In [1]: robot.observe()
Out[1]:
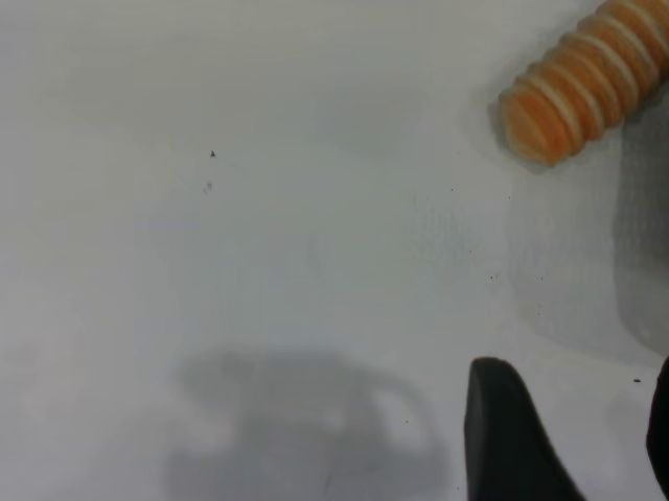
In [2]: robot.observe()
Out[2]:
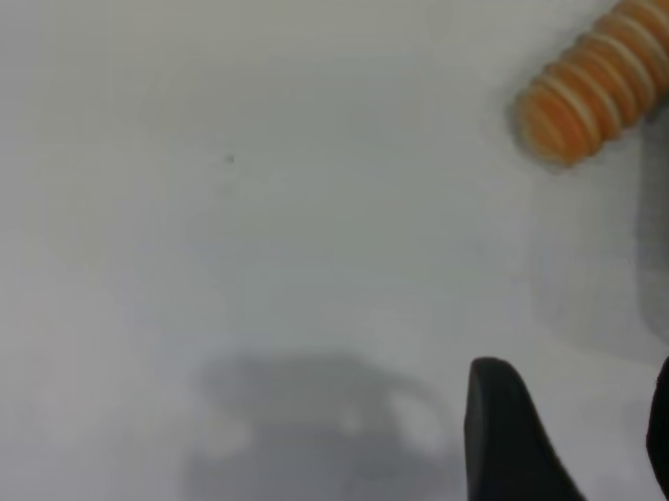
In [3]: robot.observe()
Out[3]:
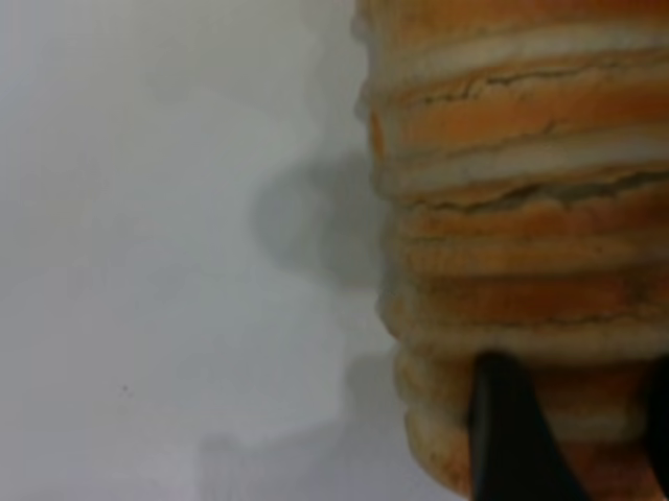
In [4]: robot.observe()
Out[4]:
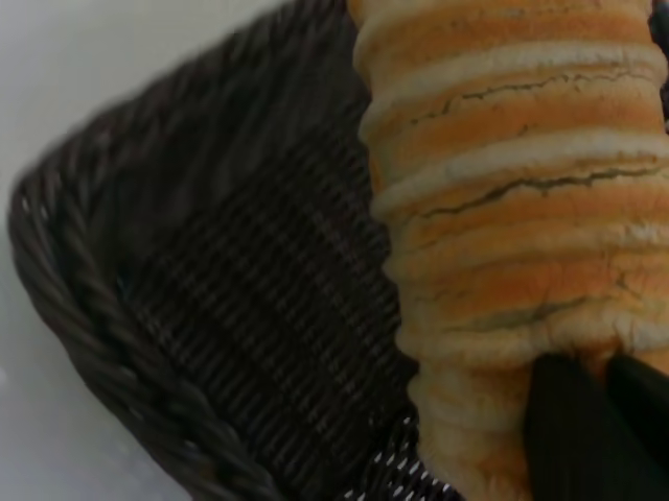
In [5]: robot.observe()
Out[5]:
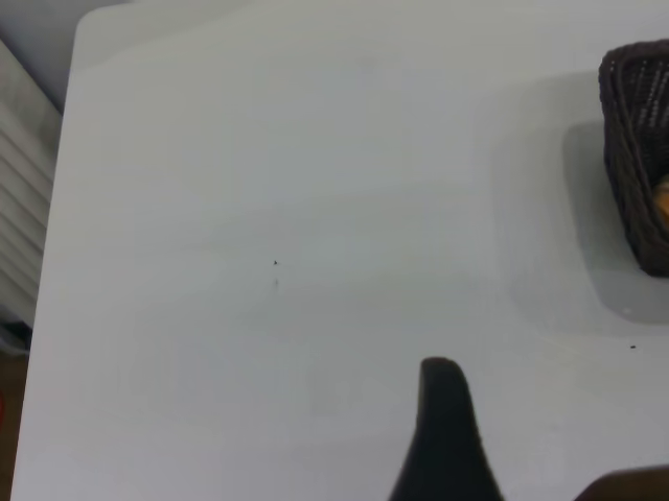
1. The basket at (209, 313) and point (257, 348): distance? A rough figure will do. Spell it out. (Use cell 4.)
one inch
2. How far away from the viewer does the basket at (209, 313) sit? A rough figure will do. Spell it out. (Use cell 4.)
ten inches
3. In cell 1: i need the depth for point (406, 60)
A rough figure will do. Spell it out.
seventeen inches
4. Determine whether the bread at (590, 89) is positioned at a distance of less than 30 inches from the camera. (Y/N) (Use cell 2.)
Y
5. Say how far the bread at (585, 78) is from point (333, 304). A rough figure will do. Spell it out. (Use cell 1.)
eight inches
